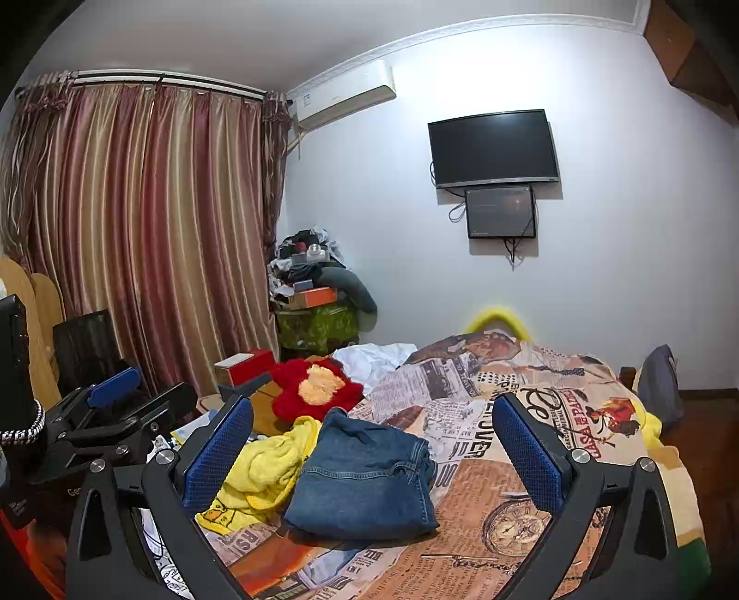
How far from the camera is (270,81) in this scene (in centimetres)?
174.1

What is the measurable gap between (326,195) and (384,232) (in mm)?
617

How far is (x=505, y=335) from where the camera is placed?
3.104 feet

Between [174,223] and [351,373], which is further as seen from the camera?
[174,223]

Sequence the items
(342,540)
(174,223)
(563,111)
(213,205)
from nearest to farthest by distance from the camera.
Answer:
1. (342,540)
2. (563,111)
3. (174,223)
4. (213,205)

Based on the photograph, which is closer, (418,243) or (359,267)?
(418,243)

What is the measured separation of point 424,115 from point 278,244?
158.9 cm

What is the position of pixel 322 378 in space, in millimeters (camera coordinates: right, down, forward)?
(-156, 208, 850)

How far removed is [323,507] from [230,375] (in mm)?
970

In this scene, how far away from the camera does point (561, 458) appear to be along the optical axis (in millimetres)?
69

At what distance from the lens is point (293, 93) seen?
1.966 m

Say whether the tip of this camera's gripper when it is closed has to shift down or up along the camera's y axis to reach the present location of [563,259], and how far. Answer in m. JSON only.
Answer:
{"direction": "up", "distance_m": 0.329}

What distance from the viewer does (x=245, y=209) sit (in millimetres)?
1850

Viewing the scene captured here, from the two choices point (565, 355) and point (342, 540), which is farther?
point (565, 355)

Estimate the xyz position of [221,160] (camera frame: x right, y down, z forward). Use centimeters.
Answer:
(-112.9, -112.4, 168.2)

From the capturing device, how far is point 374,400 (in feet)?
2.583

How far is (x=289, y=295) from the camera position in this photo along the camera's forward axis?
70.74 inches

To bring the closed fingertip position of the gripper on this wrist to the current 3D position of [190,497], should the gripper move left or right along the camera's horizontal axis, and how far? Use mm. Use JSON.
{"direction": "left", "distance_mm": 56}

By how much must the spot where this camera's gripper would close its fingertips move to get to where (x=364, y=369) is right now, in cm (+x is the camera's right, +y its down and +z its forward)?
(-3.3, 18.4, 93.8)

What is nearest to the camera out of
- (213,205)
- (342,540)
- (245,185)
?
(342,540)

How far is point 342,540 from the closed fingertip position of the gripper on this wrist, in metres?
0.394

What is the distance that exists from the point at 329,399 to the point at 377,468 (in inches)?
15.25

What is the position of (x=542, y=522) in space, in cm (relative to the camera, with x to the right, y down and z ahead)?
(26.3, 32.9, 28.7)

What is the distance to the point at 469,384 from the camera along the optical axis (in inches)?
31.54

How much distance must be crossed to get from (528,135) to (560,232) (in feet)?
1.908

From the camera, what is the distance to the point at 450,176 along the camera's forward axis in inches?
59.51

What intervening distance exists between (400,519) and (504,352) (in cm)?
69.4
